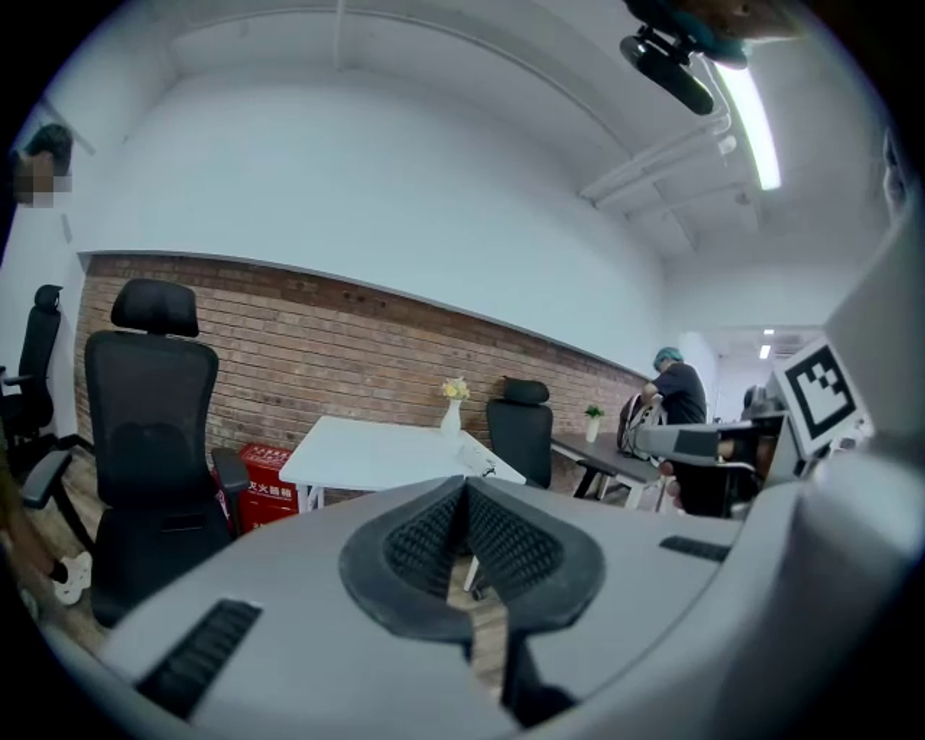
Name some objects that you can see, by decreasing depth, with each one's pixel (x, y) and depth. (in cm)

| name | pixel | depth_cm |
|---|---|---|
| green potted plant | [594, 414] | 146.2 |
| backpack | [633, 415] | 130.9 |
| black office chair | [521, 427] | 127.1 |
| white vase | [450, 427] | 110.6 |
| gray table | [635, 473] | 94.6 |

